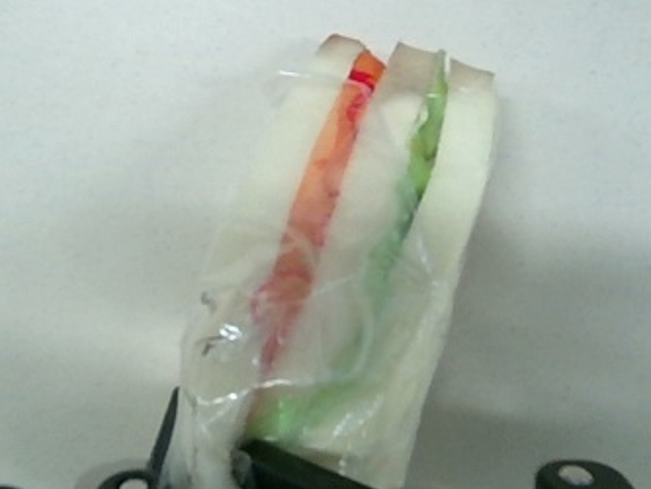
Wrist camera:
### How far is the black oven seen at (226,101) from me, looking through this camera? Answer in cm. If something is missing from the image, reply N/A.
N/A

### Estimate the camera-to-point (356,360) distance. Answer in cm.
The camera is separated from point (356,360) by 13.2 cm.

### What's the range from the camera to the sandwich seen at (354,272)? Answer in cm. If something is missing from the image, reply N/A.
The sandwich seen at (354,272) appears at a camera distance of 13.5 cm.

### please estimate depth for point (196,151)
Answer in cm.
Point (196,151) has a depth from the camera of 21.4 cm.

